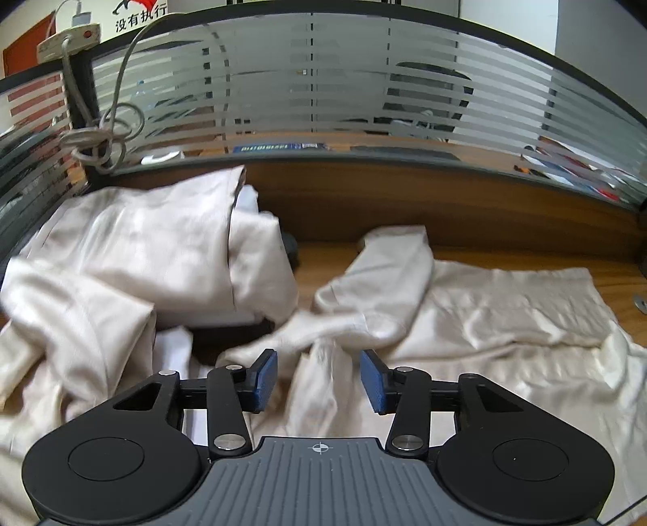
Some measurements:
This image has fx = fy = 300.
Input: what is distance of point [513, 206] to the camera
Output: around 14.8 inches
Input: Does the camera see point [474, 288] at a greater distance than point [307, 222]?
Output: nope
Input: Along the viewing direction, how far away is point [406, 28]?
Output: around 9.5 inches
Input: What's nearer the camera in this picture, point [449, 119] or point [299, 206]?
Output: point [449, 119]
Input: Estimate the true distance between point [307, 222] and point [299, 206].
Output: around 1.0 inches
